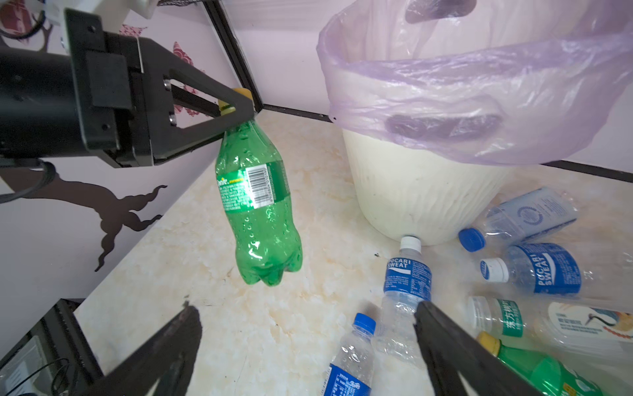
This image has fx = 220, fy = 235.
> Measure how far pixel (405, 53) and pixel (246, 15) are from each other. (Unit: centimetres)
approximately 45.9 centimetres
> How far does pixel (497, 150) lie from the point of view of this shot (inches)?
approximately 6.7 inches
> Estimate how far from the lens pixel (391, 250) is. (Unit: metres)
approximately 0.399 metres
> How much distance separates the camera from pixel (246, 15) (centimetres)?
approximately 59.8 centimetres
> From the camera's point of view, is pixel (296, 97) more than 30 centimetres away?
yes
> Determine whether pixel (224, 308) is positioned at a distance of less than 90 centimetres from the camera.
yes
